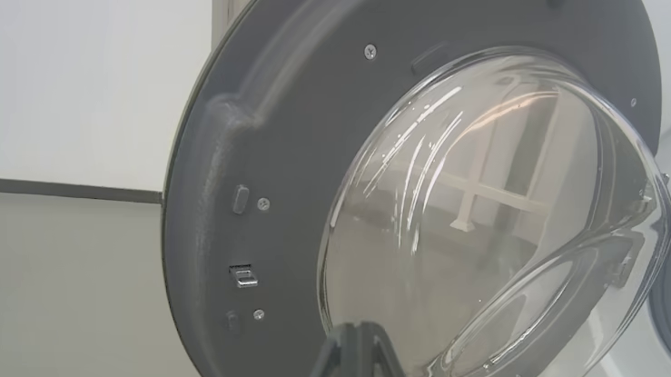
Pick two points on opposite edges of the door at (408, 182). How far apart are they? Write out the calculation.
Real span: about 33.8 cm
Opposite edges: (165, 190), (658, 174)
Apparent span = sqrt((658 - 165)^2 + (190 - 174)^2) = 493 px
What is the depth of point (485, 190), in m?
0.28
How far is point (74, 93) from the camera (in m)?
1.30
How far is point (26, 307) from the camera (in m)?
0.86
